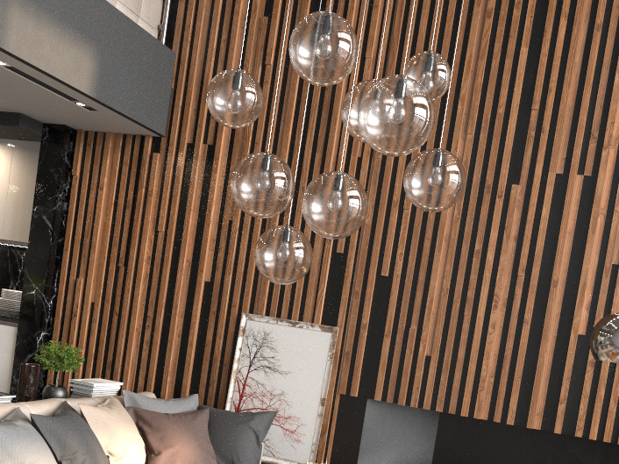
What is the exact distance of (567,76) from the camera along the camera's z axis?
4.98m

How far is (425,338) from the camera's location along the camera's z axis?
501cm

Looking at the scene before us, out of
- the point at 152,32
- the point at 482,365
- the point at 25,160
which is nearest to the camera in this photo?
the point at 482,365

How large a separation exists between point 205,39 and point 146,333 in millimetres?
2180

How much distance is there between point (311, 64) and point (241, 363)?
128 inches

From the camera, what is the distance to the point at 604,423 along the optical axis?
458 cm

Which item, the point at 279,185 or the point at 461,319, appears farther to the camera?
the point at 461,319

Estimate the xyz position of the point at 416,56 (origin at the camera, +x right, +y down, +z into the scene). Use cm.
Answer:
(36, -58, 273)

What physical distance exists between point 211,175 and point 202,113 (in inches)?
18.1

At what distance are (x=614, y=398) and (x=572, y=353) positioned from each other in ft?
1.22

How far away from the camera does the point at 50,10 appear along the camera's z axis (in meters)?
4.68

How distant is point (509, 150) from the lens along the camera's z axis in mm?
5027

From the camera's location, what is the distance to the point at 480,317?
4.91 metres

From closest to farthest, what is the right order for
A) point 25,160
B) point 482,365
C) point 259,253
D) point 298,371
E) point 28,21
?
point 259,253
point 28,21
point 482,365
point 298,371
point 25,160

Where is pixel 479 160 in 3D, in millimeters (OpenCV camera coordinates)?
(1097, -454, 5097)

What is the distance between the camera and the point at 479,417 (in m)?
4.81

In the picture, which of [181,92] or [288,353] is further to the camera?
[181,92]

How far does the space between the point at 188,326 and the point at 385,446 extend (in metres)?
1.68

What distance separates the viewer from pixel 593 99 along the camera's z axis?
16.2 feet

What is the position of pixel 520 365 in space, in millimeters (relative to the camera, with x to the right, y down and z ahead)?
(1341, 836, 4781)

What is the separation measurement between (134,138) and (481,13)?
2.63 m

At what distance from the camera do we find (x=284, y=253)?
3.06m

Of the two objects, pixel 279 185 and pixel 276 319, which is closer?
pixel 279 185
